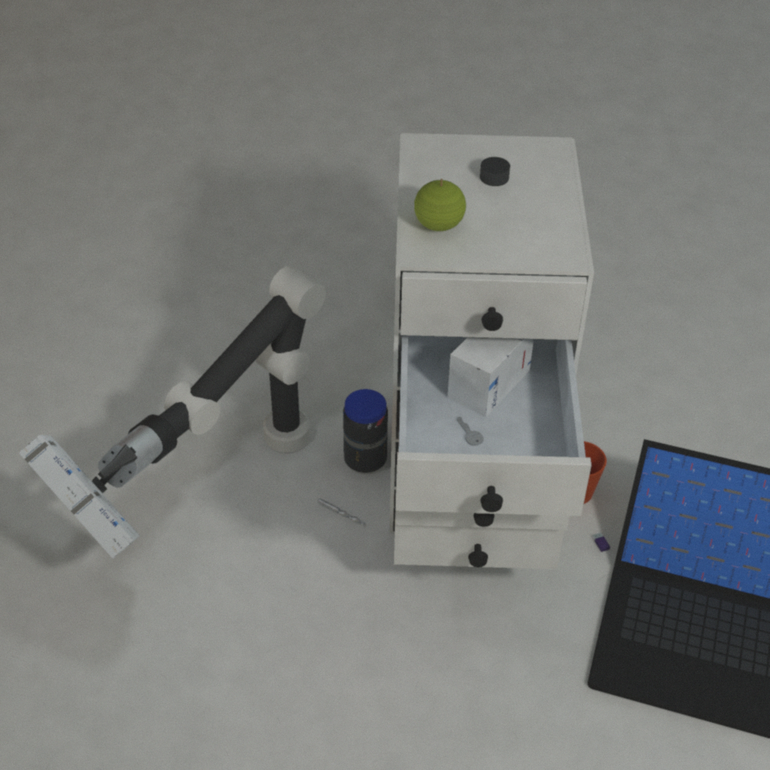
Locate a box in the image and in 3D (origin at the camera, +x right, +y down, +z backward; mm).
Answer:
(487, 370), at (133, -18, -1565)

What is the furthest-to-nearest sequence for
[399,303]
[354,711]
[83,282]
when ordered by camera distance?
[83,282] > [354,711] > [399,303]

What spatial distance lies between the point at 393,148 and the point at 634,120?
557 mm

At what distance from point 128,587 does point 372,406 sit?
18.16 inches

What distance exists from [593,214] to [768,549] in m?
0.929

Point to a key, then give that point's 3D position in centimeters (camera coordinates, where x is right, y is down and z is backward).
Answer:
(470, 434), at (11.3, 6.5, -159.4)

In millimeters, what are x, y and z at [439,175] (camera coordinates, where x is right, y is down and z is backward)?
(74, -286, -1652)

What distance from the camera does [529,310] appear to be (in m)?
1.542

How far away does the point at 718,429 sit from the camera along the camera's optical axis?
206.0 centimetres

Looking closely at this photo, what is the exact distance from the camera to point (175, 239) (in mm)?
2408

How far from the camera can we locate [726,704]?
65.90 inches

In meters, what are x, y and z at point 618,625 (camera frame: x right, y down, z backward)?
(0.341, 0.351, -1.763)

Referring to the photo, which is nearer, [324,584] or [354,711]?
[354,711]

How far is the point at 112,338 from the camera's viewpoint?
86.64 inches

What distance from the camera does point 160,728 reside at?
1.651m

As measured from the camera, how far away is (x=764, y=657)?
68.02 inches

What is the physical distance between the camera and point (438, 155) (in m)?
1.685

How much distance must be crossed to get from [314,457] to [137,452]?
367 mm

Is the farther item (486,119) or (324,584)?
(486,119)
